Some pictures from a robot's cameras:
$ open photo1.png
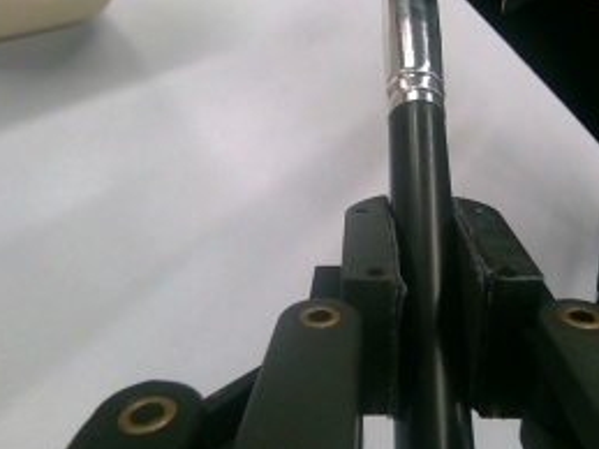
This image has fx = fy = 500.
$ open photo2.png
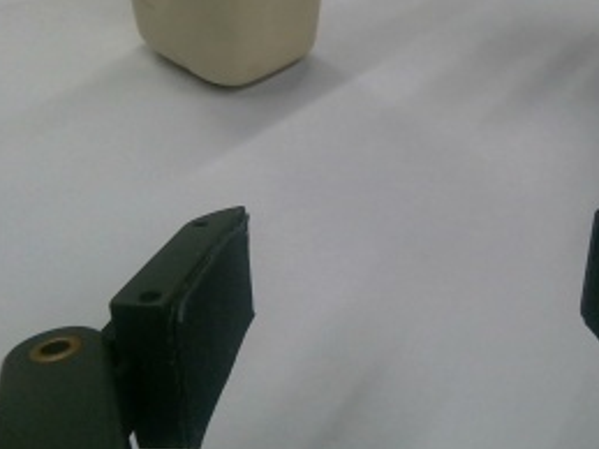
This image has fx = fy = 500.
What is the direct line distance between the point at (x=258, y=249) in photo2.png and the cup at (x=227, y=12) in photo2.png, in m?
About 0.117 m.
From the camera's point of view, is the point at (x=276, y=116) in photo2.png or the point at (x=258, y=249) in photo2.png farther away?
The point at (x=276, y=116) in photo2.png.
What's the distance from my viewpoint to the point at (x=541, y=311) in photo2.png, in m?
About 0.191 m.
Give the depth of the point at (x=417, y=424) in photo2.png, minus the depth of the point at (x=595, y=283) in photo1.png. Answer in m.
-0.172 m.
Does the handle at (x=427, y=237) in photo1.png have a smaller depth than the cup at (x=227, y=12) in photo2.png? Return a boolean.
True
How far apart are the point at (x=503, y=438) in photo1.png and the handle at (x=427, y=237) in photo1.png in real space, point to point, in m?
About 0.174 m.
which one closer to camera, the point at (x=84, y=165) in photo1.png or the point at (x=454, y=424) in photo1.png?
The point at (x=454, y=424) in photo1.png.
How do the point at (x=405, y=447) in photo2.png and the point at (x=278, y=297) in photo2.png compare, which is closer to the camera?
The point at (x=405, y=447) in photo2.png.
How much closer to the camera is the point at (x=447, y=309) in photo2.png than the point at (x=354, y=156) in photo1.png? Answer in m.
0.073 m.
